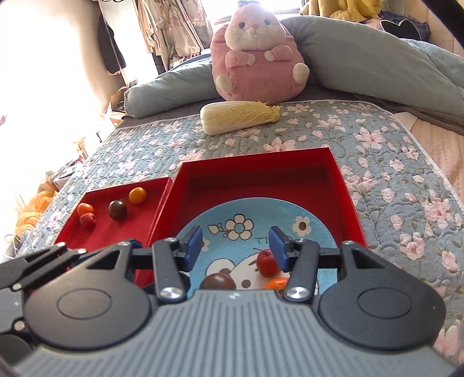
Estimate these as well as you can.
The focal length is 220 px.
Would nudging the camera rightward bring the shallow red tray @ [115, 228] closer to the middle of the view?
no
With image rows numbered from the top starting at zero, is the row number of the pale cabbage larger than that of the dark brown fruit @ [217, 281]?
no
